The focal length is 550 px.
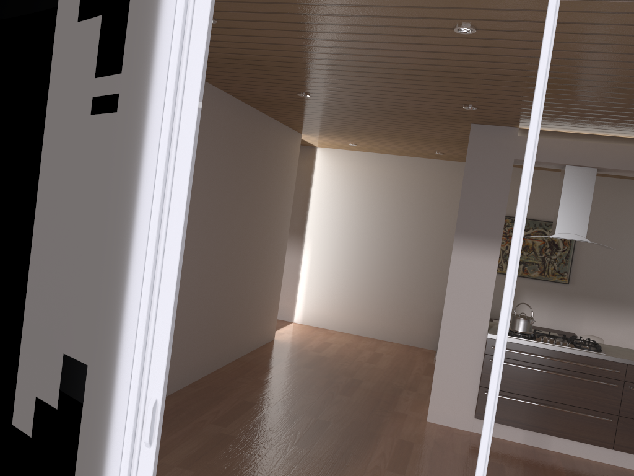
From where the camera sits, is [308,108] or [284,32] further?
[308,108]

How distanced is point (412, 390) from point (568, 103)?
3.39 metres

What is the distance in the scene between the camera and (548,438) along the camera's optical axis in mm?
4699

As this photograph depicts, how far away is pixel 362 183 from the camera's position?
8112mm

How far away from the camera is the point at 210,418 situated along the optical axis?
439 centimetres

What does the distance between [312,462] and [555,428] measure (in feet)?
7.08

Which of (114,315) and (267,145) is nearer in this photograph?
(114,315)

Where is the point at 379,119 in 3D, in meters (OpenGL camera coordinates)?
(0.60, 1.13, -5.24)

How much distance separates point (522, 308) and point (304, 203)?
3453 mm

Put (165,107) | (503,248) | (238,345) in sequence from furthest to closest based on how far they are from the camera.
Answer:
(503,248), (238,345), (165,107)

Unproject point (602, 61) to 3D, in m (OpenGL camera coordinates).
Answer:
(1.44, 0.89, -2.77)

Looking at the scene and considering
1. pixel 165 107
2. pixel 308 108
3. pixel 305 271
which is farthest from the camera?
pixel 305 271

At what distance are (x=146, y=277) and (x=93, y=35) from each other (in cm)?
85

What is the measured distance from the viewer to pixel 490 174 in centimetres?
480

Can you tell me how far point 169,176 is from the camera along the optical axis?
182cm

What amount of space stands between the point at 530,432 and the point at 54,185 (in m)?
4.36

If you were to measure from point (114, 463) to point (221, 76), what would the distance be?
3.18 metres

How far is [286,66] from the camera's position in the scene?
3.73 meters

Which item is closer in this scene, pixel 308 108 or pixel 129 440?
pixel 129 440

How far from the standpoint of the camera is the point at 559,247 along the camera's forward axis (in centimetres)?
735

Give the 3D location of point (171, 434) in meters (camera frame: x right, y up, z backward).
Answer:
(-1.06, -1.43, -4.02)

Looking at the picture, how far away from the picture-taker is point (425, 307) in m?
7.87

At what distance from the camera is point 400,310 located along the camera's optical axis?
26.2 feet
